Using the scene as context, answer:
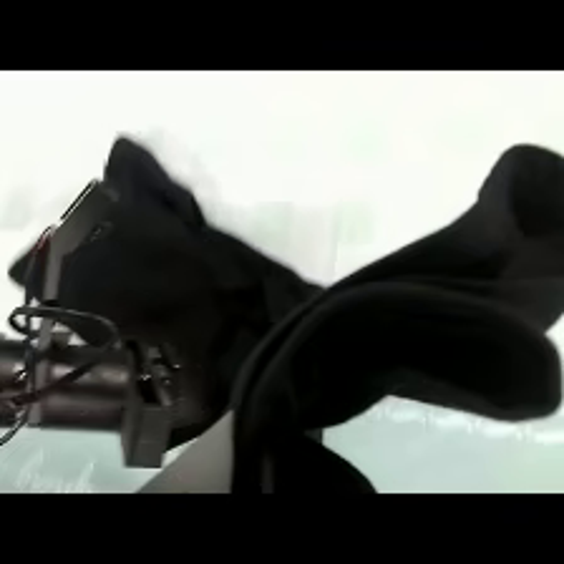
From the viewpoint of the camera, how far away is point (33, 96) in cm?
69.1

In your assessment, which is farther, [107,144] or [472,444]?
[107,144]

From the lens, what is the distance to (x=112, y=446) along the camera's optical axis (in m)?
0.563

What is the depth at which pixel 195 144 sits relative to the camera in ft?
1.941

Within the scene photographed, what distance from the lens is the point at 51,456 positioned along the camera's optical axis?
586 mm

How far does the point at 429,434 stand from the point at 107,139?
45.1cm

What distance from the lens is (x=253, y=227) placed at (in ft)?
1.802

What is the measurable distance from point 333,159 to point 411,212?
9.0 centimetres

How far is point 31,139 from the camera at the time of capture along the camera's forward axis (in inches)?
26.74

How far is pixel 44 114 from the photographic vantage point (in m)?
0.680

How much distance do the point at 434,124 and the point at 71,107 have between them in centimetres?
40.5

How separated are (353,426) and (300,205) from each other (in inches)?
8.12

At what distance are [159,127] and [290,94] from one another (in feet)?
0.477

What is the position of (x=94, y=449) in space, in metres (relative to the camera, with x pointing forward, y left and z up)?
(0.570, 0.148, -0.134)

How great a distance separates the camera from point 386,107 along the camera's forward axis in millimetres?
521

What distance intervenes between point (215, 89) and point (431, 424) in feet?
1.277

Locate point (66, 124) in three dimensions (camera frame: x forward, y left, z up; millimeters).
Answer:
(663, 204, 217)

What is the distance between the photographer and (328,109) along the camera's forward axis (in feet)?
1.777

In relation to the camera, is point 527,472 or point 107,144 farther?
point 107,144

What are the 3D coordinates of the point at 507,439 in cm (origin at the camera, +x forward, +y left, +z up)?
(43.5, -19.7, -9.4)
